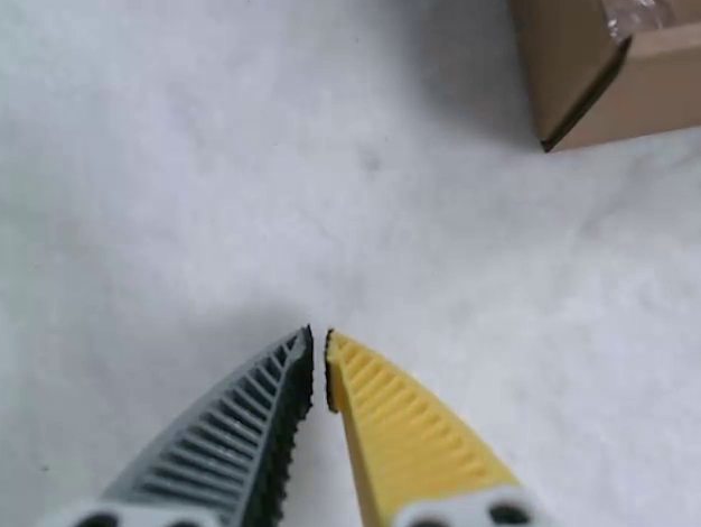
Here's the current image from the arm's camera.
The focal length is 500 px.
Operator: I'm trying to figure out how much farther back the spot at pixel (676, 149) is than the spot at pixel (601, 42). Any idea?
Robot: 6 centimetres
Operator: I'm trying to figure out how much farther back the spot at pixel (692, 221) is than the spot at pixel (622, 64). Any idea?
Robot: 6 centimetres
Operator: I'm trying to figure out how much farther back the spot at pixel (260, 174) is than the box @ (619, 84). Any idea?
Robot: 7 centimetres
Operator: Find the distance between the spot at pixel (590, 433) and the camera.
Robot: 15 centimetres
